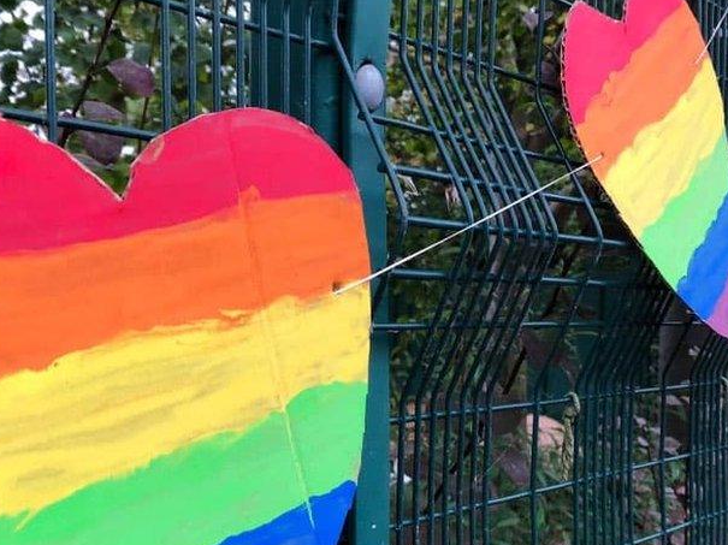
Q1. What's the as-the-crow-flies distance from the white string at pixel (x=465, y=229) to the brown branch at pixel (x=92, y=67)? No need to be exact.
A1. about 42 centimetres

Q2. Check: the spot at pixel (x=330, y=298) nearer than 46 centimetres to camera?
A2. no

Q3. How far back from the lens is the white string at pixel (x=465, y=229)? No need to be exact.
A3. about 83 centimetres

